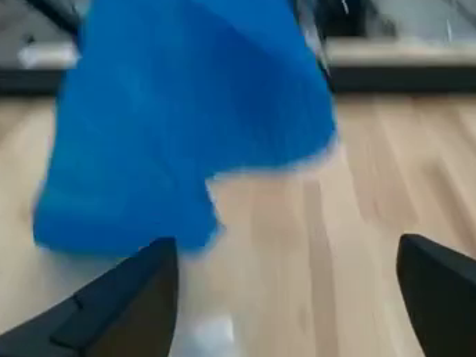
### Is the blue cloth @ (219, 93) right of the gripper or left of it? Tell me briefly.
Measured against the claw, the blue cloth @ (219, 93) lies left.

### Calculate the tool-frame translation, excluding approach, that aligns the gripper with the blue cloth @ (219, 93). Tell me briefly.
It's 2.4 centimeters left and 2.0 centimeters up.

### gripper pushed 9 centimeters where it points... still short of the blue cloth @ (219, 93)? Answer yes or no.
Yes

